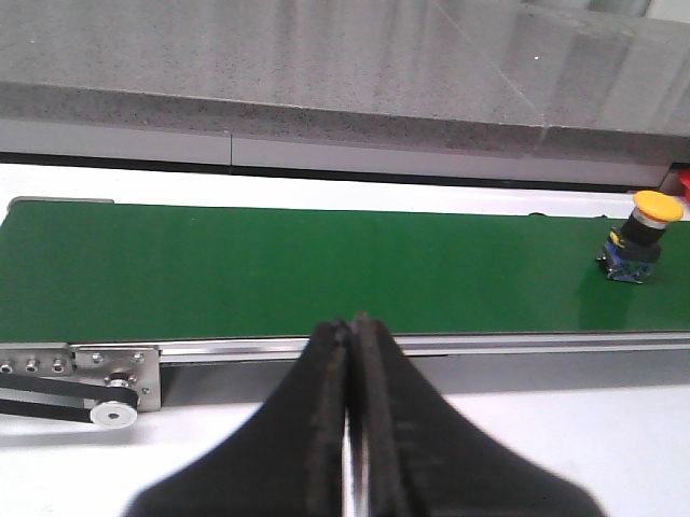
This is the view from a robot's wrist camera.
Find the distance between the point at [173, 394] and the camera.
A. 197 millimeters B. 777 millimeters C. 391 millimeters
C.

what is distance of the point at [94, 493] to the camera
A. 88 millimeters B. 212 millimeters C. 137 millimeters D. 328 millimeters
D.

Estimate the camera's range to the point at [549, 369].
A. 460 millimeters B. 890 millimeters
A.

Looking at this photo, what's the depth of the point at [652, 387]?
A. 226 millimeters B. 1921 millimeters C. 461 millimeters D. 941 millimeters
C.

